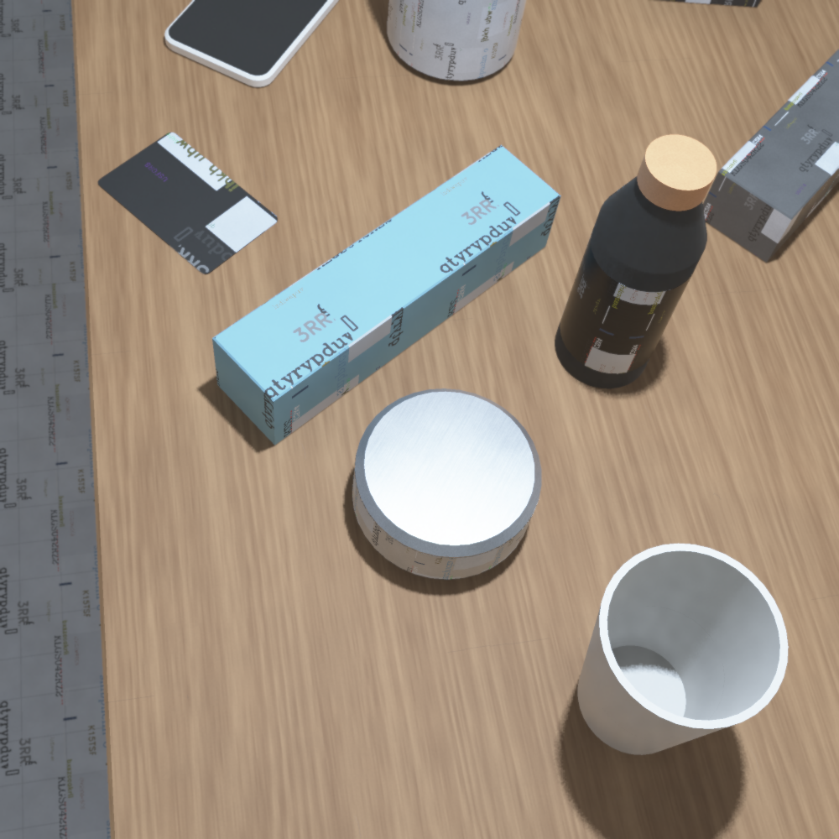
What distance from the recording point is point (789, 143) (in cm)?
62.6

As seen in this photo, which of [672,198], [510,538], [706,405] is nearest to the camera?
[672,198]

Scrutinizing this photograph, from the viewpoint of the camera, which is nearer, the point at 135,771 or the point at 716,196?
the point at 135,771

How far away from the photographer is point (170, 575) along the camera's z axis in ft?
1.69

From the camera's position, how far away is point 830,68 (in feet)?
2.16

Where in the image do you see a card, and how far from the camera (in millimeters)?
(188, 202), 616 millimeters

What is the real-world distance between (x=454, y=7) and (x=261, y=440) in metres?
0.26

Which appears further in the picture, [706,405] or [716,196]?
[716,196]

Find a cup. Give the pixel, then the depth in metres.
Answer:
[680,649], 0.501 metres

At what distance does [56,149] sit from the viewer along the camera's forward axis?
1.60m

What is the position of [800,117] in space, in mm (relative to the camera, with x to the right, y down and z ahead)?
(212, -168, 637)

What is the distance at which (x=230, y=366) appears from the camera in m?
0.53

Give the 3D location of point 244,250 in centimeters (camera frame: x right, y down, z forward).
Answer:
(-9.2, -8.9, 60.5)

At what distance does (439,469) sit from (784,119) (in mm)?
296

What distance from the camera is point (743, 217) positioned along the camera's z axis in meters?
0.62

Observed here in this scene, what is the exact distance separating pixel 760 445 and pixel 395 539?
20.1cm

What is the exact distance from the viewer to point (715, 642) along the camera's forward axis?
47.7cm

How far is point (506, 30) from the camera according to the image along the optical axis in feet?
2.14

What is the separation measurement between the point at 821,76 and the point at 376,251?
0.29 meters
